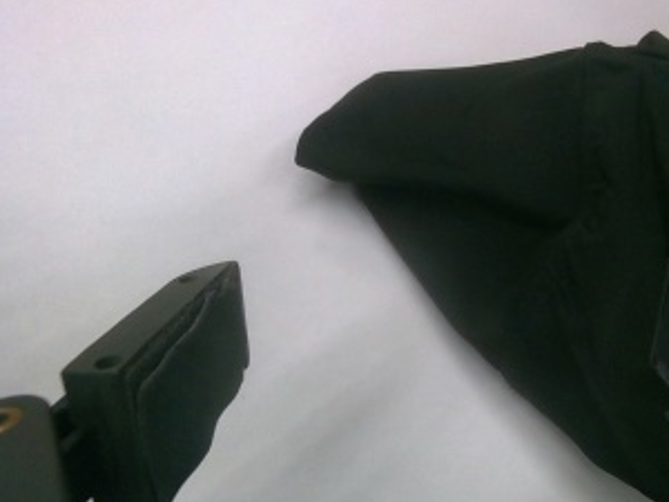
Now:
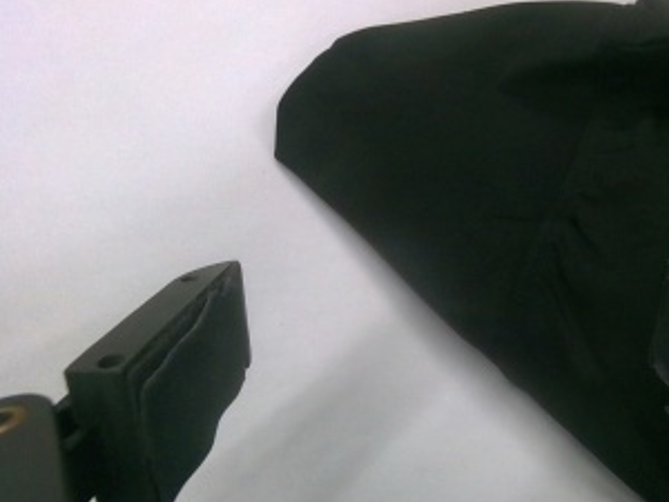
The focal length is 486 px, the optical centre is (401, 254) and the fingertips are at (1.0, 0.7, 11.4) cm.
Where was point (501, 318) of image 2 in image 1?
[505, 321]
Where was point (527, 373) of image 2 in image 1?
[527, 374]
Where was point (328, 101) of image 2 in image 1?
[359, 129]
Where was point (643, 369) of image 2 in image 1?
[644, 372]
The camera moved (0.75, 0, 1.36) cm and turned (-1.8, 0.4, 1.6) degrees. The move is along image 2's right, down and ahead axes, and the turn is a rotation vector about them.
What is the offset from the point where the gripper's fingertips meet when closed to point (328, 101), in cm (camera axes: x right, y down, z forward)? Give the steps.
Match in image 1: (359, 129)
Lens distortion: small
With the camera's turn undone = (359, 129) rotated by (1.8, -0.4, -1.6) degrees = (351, 114)
Disparity in x = 351 - 328 = 23 px
Pixels from centre = 351 - 401 = -50 px
Depth = (focal length * move right - pixels from centre * move ahead) / disparity = (486 * 0.75 - (-50) * 1.36) / 23 = (364.5 - (-68)) / 23 = 432.5 / 23 = 18.8 cm
Right of the camera = (x - centre x) * depth / focal length = (328 - 401) * 18.8 / 486 = -2.8 cm
Down from the camera = (y - centre y) * depth / focal length = (101 - 254) * 18.8 / 486 = -5.9 cm
Offset = (right, down, depth) - fingertips = (-2.8, -5.9, 18.8) - (1.0, 0.7, 11.4) = (-3.8, -6.6, 7.4) cm
Between the fingers? no
